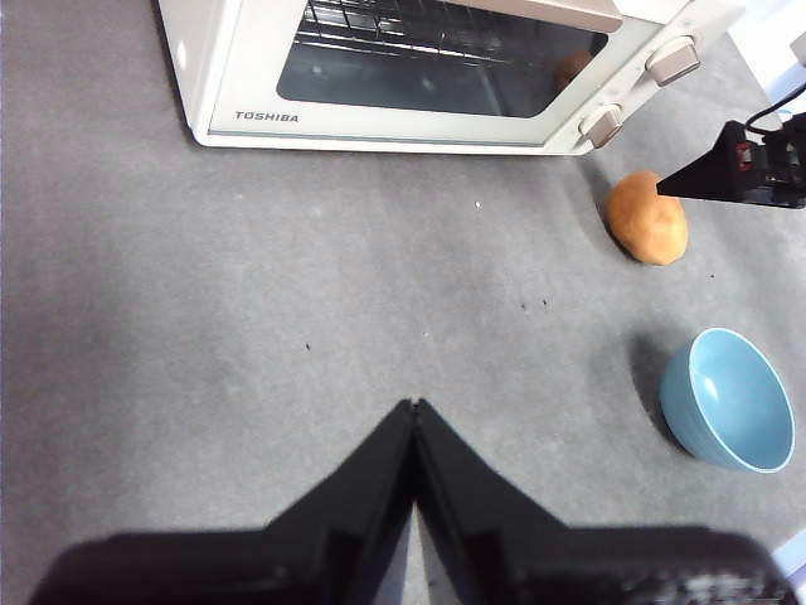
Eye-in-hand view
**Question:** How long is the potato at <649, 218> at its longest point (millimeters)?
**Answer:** 93

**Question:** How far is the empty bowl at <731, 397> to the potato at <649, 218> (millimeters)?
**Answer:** 176

